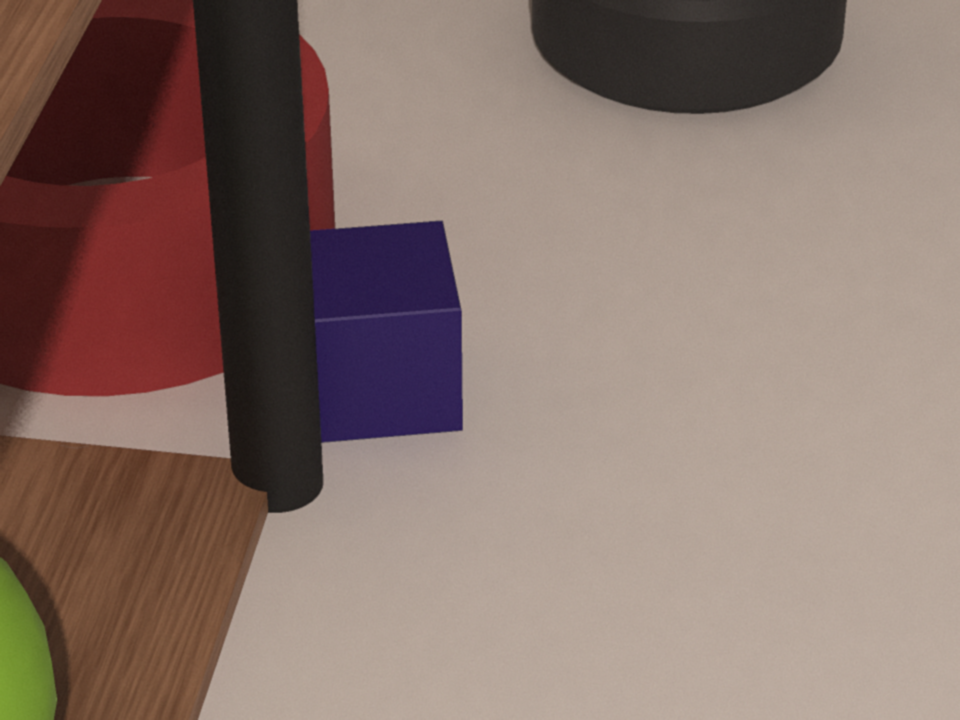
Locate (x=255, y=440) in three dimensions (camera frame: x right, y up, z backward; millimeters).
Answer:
(-49, -17, -559)

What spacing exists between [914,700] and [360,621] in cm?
11.6

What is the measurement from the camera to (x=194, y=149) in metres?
0.667

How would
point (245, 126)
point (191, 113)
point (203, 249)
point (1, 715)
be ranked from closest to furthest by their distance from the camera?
point (1, 715) → point (245, 126) → point (203, 249) → point (191, 113)

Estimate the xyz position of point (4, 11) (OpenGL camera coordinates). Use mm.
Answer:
(-72, 53, -392)

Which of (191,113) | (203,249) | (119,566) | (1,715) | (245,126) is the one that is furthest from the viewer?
(191,113)

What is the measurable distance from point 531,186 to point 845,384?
11.1 cm

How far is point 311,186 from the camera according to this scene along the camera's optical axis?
61.0cm

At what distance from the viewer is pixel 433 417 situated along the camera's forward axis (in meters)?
0.589

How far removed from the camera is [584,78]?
703mm

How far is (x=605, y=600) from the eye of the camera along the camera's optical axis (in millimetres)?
548

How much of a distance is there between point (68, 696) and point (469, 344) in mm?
147

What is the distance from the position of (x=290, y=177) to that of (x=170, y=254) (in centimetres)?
7.2

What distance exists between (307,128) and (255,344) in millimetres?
82

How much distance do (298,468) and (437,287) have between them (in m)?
0.052

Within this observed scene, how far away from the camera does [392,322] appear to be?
0.571 metres

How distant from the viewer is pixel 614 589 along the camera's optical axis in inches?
21.69

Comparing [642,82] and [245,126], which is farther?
[642,82]

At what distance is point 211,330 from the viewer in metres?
0.602

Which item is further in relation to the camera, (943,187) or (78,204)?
(943,187)

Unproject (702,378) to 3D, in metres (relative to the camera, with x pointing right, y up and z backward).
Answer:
(0.052, -0.004, -0.608)

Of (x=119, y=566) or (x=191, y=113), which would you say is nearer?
(x=119, y=566)

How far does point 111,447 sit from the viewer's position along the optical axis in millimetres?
580
